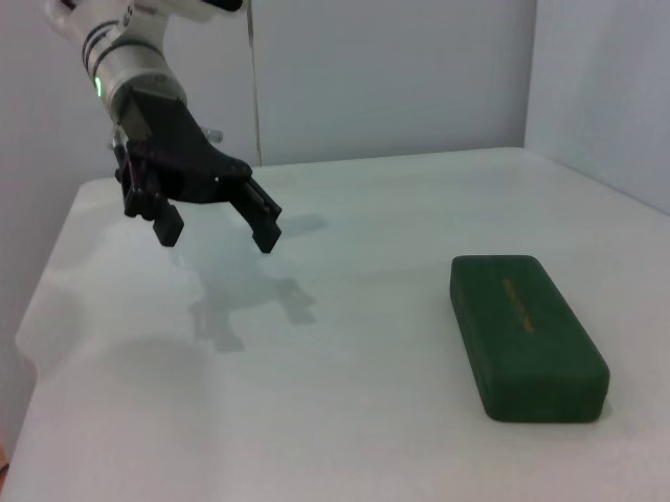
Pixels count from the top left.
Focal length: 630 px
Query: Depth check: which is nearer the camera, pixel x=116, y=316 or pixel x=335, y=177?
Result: Pixel x=116, y=316.
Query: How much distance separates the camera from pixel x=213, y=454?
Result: 34.1 cm.
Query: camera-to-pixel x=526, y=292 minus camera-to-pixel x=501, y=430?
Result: 7.3 cm.
